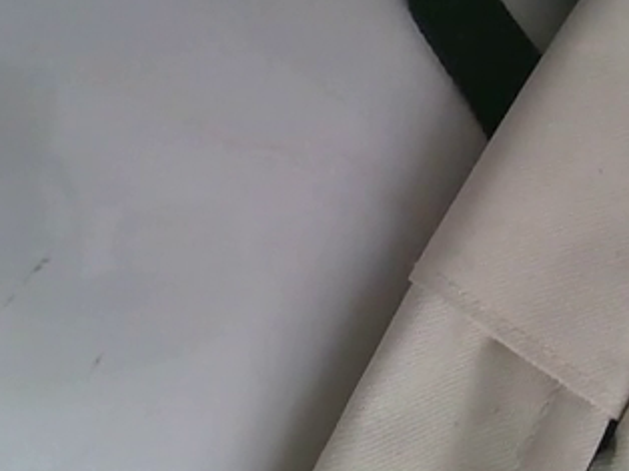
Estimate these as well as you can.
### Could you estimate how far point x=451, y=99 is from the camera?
~187 mm

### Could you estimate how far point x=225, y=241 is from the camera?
~171 mm

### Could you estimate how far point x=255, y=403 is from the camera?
~178 mm

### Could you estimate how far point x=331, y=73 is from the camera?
~176 mm

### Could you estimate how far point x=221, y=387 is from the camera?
~175 mm

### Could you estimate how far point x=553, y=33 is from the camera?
~193 mm

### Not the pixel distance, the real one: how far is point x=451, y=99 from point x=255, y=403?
~84 mm

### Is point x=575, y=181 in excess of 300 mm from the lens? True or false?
false

